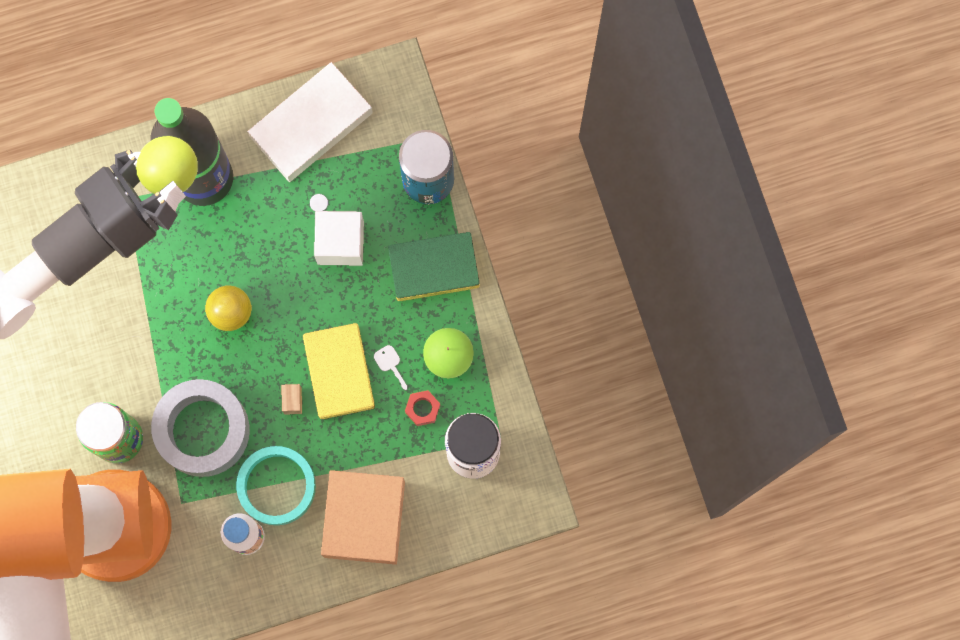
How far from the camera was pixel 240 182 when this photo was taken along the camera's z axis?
8.402 ft

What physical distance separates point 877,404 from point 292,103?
1262 mm

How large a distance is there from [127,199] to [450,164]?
0.44 m

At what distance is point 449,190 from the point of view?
2539 mm

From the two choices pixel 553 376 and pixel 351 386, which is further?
pixel 553 376

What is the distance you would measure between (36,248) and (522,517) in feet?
2.28

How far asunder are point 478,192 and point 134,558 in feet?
4.04

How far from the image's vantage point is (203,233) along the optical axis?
8.363 ft

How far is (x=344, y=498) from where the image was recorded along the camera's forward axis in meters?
2.43

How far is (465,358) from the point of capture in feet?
8.11

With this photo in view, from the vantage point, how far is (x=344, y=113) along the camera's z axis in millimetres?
2547

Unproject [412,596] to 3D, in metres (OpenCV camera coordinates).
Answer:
(-0.110, 0.451, 3.277)

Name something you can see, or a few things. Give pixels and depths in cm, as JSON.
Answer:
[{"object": "coin", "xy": [318, 202], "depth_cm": 255.4}, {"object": "ball", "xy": [228, 308], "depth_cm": 247.5}]

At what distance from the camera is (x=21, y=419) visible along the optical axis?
250.7cm

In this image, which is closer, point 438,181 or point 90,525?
point 90,525

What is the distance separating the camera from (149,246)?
8.353 feet

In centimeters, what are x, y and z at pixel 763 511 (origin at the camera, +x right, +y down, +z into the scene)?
(46.6, 31.5, 330.2)

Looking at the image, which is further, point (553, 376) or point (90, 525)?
point (553, 376)
